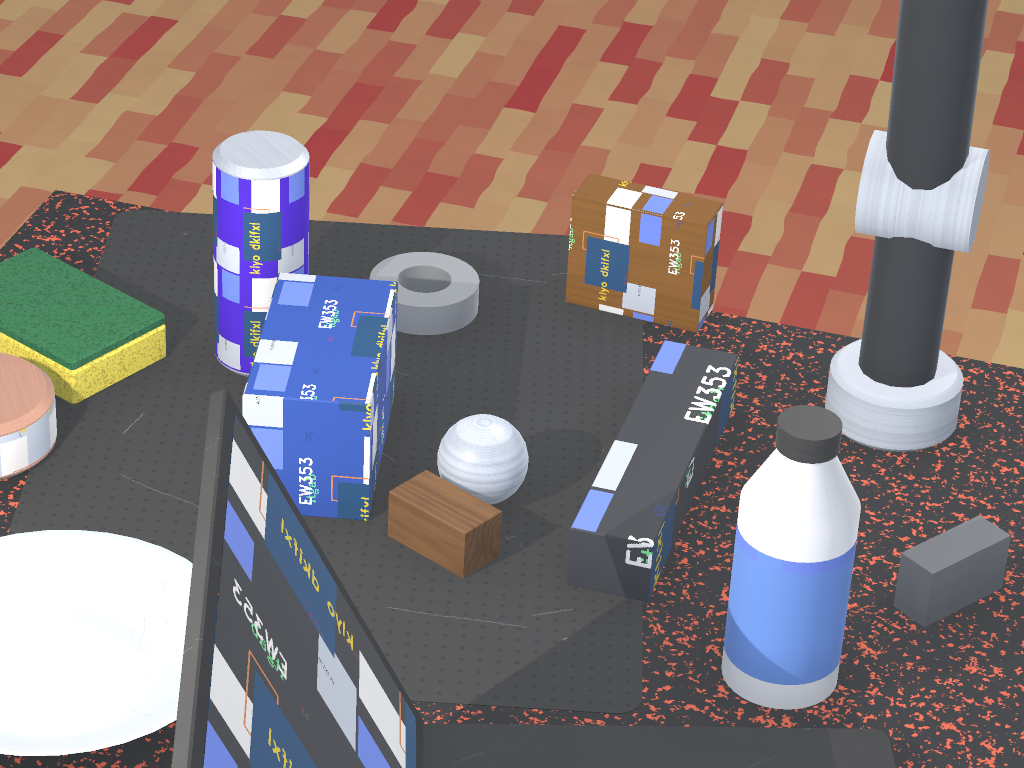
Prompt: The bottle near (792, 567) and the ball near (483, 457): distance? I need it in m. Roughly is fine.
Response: 0.2 m.

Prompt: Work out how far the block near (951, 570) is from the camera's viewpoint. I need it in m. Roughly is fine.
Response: 1.4 m.

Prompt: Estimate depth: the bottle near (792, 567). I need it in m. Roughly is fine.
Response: 1.3 m.

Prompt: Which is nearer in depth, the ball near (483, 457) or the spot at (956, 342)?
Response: The ball near (483, 457).

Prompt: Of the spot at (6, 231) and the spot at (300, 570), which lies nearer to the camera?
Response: The spot at (300, 570).

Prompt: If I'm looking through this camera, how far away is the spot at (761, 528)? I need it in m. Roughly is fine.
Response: 1.3 m.

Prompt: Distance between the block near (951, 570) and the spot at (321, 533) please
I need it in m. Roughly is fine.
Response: 0.3 m.

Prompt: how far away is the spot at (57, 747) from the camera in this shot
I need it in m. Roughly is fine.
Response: 1.3 m.

